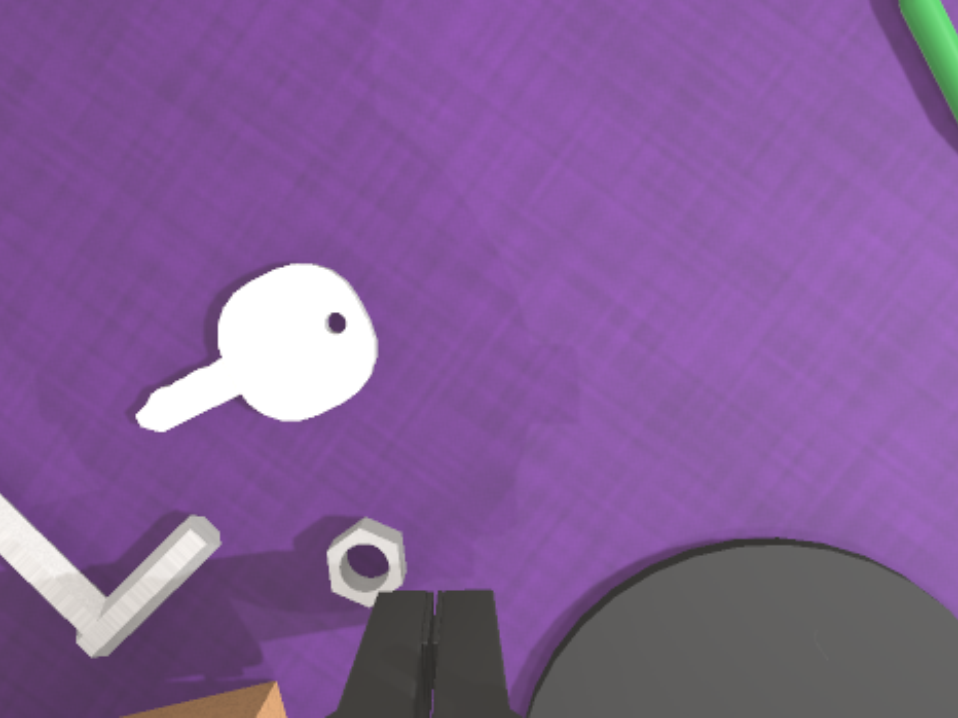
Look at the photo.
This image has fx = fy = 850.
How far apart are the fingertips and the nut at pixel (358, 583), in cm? 2.1
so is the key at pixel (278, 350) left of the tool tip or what yes
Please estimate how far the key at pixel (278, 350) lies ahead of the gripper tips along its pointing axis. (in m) 0.022
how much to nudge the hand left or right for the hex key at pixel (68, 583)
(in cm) 6.8 left
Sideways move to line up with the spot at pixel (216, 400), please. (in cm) 4.1 left
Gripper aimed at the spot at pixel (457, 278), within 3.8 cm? no
